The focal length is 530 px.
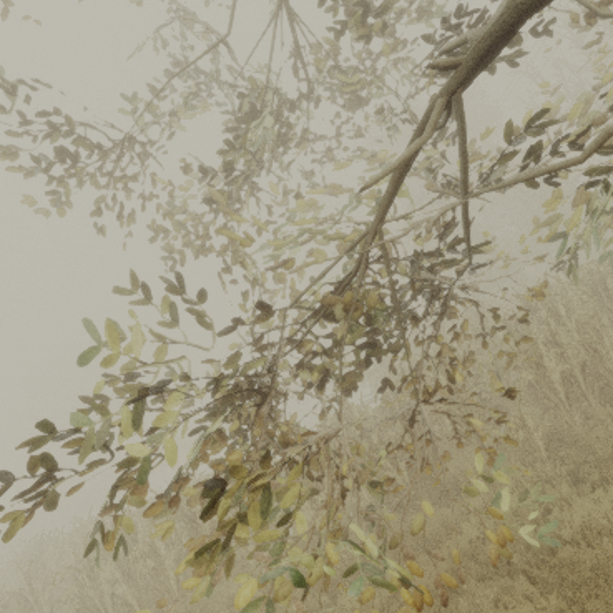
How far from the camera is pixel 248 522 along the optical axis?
3.38 metres

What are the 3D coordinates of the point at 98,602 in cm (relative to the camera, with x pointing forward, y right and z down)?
(940, -341, 480)

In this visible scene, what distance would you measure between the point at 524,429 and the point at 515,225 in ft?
75.4

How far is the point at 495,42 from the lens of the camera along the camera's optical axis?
2889 millimetres

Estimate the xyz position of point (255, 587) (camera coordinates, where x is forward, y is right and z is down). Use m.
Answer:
(3.22, -0.29, 1.57)

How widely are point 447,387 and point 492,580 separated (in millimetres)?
1948

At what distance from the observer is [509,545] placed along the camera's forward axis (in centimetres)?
585

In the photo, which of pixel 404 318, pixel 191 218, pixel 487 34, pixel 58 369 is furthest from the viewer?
pixel 58 369

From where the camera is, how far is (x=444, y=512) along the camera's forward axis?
6545 millimetres

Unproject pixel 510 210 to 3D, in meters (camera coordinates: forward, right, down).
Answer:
(27.46, 10.79, -5.20)

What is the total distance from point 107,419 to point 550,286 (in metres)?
12.2

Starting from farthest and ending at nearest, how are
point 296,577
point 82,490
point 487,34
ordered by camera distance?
1. point 82,490
2. point 487,34
3. point 296,577

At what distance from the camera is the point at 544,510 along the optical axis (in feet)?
20.1

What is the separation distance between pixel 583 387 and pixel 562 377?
2.24 feet

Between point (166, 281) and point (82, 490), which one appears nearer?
point (166, 281)

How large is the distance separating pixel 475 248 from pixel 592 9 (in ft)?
6.78

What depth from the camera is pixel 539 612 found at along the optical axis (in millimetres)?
4177

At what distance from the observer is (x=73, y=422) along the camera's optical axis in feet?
9.24

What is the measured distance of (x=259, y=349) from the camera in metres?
4.37

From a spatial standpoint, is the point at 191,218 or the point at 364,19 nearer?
the point at 364,19

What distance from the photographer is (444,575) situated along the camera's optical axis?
13.2 feet

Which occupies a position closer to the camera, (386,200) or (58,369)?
(386,200)
